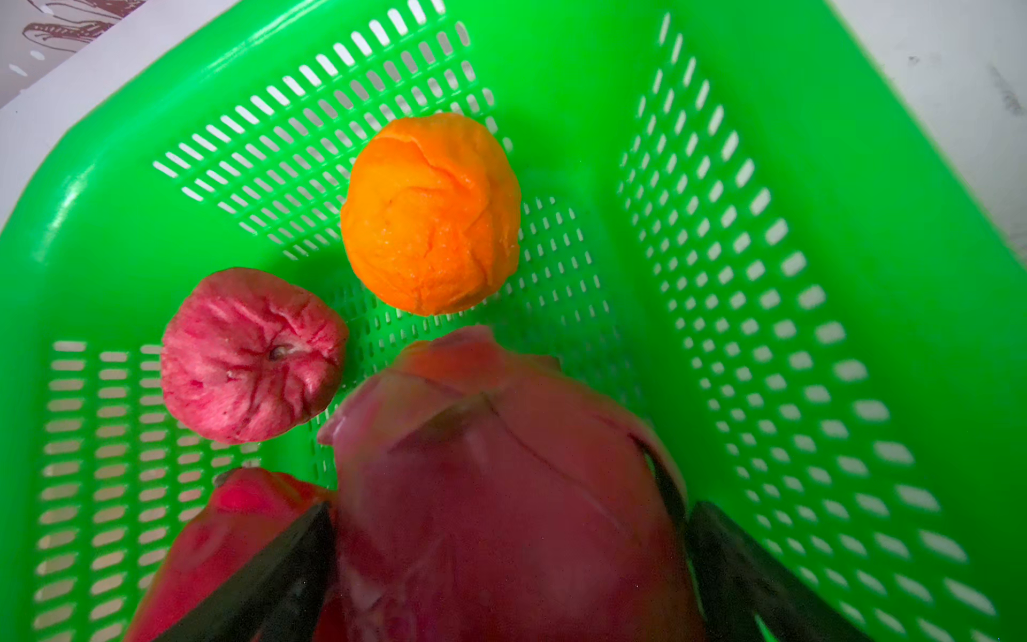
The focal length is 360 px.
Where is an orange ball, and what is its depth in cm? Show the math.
Position in the image: (433, 201)
Edge pixels: (341, 214), (520, 214)
Apparent size = 520 − 341 = 179 px
True size ≈ 6.5 cm
Depth = focal length × true size / apparent size = 360 × 6.5 / 179 = 13.1 cm
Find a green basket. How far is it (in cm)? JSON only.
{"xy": [707, 259], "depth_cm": 11.8}
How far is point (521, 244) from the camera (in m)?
0.182
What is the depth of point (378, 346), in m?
0.193
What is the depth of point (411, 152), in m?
0.121
